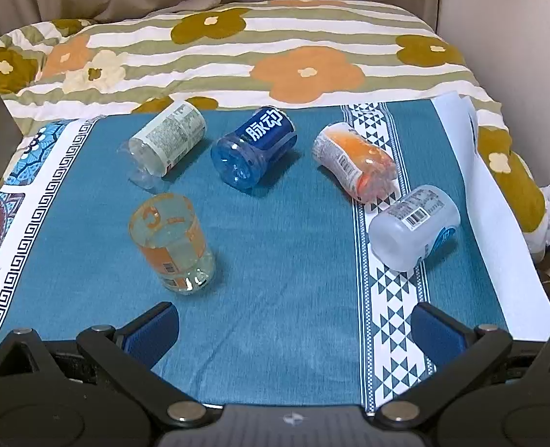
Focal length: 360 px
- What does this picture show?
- It shows a gripper in front of a handful of small labelled containers in different colours on a blue surface, with flowery striped fabric behind.
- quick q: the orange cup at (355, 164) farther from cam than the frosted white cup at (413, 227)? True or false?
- True
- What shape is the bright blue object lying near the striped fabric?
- It is roughly cylindrical, like a small cup or jar lying on its side.
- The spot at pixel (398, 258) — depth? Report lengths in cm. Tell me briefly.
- It's 31.9 centimetres away.
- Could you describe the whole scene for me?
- Several small translucent containers with labels are spread out on a blue surface that has a patterned strip running along it. Behind them is a striped fabric with flower designs, and dark gripper fingers with blue pads reach in from the bottom.
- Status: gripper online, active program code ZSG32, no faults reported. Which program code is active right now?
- The active program code is ZSG32.
